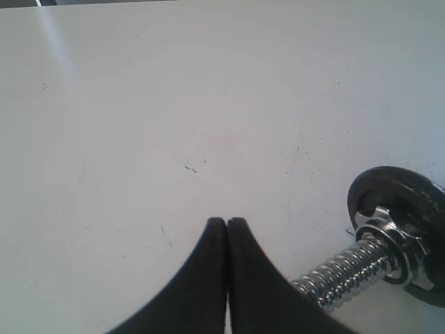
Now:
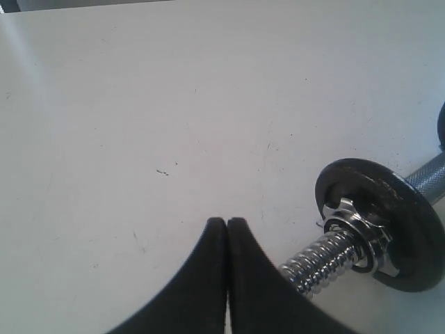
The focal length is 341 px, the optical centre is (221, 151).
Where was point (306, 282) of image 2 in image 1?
[337, 289]
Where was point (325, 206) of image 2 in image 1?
[357, 213]
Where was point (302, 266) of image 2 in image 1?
[333, 272]
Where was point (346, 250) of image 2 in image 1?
[380, 259]
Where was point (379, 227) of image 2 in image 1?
[416, 238]
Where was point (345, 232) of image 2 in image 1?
[378, 241]
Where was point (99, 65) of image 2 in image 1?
[132, 61]
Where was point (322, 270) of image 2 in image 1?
[354, 278]
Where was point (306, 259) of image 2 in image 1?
[338, 266]
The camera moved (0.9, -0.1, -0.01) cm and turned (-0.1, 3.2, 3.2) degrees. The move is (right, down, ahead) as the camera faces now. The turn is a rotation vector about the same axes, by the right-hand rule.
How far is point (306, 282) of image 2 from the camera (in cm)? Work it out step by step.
Match in image 1: (337, 289)
Lens distortion: small
With the camera's turn undone = (337, 289) rotated by (0.1, -3.2, -3.2) degrees = (323, 280)
Disparity in x = 323 - 306 = 17 px
Pixels from centre = 323 - 221 = 102 px
Depth = (focal length * move right - pixels from centre * move ahead) / disparity = (341 * 0.9 - 102 * (-0.01)) / 17 = (306.9 - (-1.02)) / 17 = 307.92 / 17 = 18.1 cm
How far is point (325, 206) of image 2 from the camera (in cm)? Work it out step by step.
Match in image 1: (357, 213)
Lens distortion: small
With the camera's turn undone = (357, 213) rotated by (0.1, -3.2, -3.2) degrees = (338, 204)
Disparity in x = 338 - 325 = 13 px
Pixels from centre = 338 - 221 = 117 px
Depth = (focal length * move right - pixels from centre * move ahead) / disparity = (341 * 0.9 - 117 * (-0.01)) / 13 = (306.9 - (-1.17)) / 13 = 308.07 / 13 = 23.7 cm
